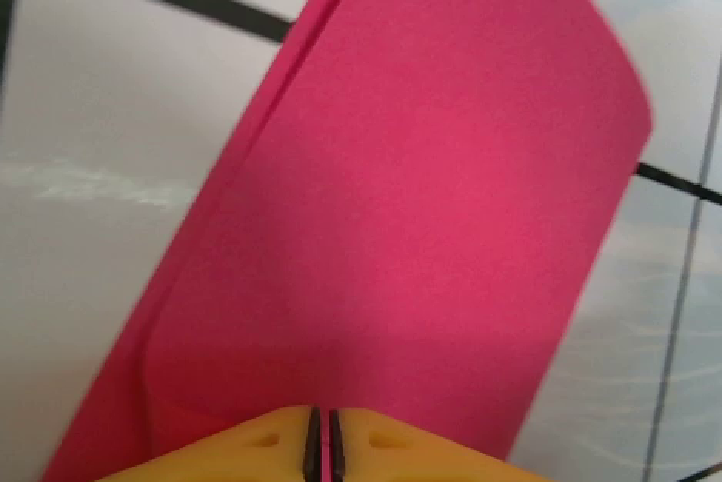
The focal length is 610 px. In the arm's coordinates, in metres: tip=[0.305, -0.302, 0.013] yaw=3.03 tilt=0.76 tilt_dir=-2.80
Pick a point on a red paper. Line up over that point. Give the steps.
Red paper: pixel (384, 248)
Spot straight below the gripper: (304, 422)
Error right in the picture ≈ 0.017 m
Error up in the picture ≈ 0.027 m
Picture right, in the arm's axes = (cos(yaw), sin(yaw)) = (cos(3.03), sin(3.03)) = (-0.994, 0.111)
Picture up, in the arm's axes = (-sin(yaw), cos(yaw)) = (-0.111, -0.994)
Move = error right × picture right + error up × picture up = 0.017 × (-0.994, 0.111) + 0.027 × (-0.111, -0.994) = (-0.020, -0.025) m
New position = tip + move = (0.305, -0.302) + (-0.020, -0.025) = (0.285, -0.327) m
Distance to move = √((-0.020)² + (-0.025)²) = 0.032 m
Already lined up (within 0.02 m)? 0.032 ≥ 0.02, so no
